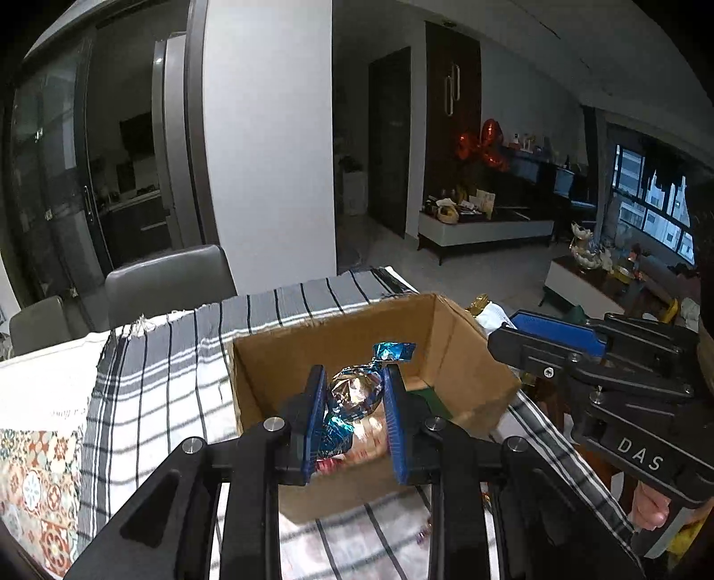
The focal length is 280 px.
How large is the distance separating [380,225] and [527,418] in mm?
3120

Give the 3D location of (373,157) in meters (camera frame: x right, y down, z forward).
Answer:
(0.242, -1.820, 3.069)

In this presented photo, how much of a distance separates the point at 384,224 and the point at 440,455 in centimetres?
334.8

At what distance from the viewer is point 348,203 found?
345.1 cm

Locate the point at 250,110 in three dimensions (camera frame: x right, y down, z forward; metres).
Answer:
(-0.457, -0.851, 0.926)

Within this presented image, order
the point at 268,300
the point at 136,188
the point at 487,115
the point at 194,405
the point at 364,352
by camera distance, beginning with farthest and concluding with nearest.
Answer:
the point at 136,188, the point at 487,115, the point at 268,300, the point at 194,405, the point at 364,352

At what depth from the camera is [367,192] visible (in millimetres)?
3427

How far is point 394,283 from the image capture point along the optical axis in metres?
0.622

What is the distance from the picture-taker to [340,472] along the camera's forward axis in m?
0.144

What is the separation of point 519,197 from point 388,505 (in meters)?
3.396

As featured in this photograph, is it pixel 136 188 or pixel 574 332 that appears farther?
pixel 136 188

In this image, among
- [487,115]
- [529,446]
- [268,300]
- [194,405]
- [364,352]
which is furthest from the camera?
[487,115]

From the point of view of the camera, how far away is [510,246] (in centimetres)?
274.8

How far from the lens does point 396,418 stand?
0.278 feet

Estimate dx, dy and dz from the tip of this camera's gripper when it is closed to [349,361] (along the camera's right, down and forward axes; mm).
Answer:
(-5, 32, 179)

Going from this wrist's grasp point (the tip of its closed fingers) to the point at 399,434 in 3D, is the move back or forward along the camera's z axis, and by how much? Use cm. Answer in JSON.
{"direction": "back", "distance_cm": 5.3}

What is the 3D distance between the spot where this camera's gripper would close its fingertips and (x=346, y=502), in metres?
0.166

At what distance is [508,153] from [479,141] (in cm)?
45.0

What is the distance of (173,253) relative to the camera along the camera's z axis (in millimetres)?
570

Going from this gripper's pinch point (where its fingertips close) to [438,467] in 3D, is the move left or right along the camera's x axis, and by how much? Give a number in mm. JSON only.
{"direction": "right", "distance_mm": 24}

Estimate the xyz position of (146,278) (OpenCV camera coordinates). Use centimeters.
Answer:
(-50.9, -6.1, 53.0)

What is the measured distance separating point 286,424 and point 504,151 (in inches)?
123.16

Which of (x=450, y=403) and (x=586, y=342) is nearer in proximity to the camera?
(x=586, y=342)

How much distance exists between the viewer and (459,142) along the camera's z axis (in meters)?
2.089

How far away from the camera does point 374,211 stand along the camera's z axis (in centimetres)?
339.7

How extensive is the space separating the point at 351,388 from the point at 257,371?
0.186 metres

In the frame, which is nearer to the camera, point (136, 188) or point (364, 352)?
point (364, 352)
